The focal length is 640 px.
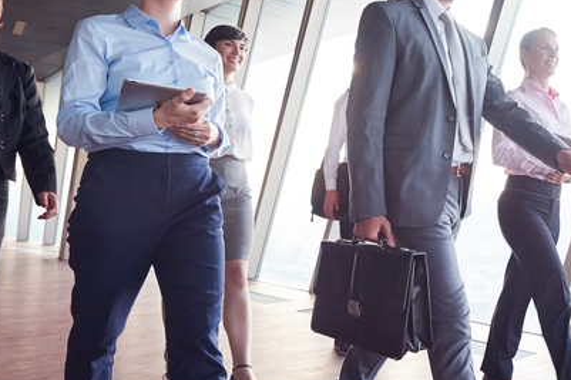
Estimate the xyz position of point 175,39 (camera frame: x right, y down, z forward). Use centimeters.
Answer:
(-26, -39, 173)

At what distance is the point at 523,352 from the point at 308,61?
4.71m

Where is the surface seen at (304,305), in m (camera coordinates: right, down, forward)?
(0.20, 0.96, 5.53)

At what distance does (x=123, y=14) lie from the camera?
1.76 meters

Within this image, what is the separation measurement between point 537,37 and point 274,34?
6482 millimetres

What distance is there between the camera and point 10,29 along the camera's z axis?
1103 centimetres

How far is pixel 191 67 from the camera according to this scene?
171 centimetres

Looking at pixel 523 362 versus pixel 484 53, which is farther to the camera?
pixel 523 362

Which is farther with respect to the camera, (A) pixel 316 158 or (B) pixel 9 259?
(B) pixel 9 259

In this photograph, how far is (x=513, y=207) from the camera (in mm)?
2571

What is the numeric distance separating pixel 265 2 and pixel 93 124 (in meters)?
7.70

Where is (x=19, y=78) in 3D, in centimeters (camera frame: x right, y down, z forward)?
(-82, -36, 229)

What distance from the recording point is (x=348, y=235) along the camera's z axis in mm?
2580

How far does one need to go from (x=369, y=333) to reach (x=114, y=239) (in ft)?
2.07

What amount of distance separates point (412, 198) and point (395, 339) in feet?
1.21

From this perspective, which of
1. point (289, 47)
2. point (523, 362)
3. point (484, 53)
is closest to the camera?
point (484, 53)

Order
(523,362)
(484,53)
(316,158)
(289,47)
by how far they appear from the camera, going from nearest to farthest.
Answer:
(484,53), (523,362), (316,158), (289,47)

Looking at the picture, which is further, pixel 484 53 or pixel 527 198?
pixel 527 198

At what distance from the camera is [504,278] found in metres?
2.82

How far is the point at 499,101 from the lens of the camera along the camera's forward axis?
1867 mm

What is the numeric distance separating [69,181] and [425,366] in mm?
10614

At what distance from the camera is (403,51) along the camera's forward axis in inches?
66.3

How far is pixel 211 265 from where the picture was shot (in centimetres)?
159
